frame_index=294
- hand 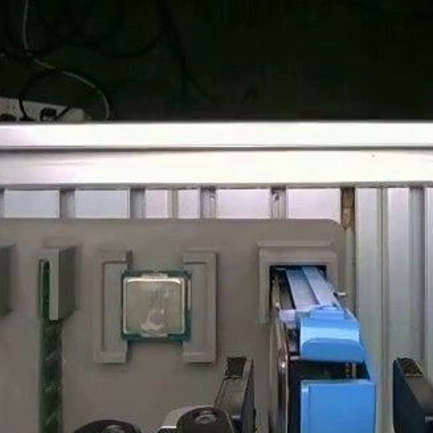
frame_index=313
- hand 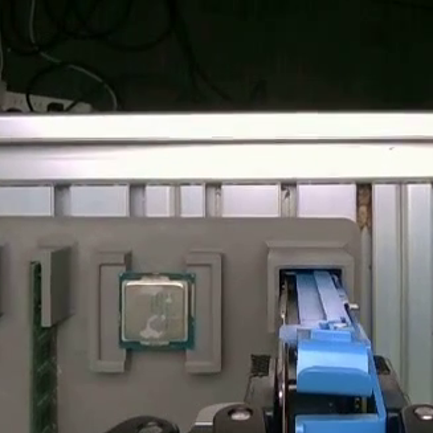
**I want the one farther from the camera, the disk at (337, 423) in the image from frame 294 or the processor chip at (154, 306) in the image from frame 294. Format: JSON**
{"answer": "processor chip"}

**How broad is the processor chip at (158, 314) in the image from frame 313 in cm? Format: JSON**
{"answer_cm": 3.6}

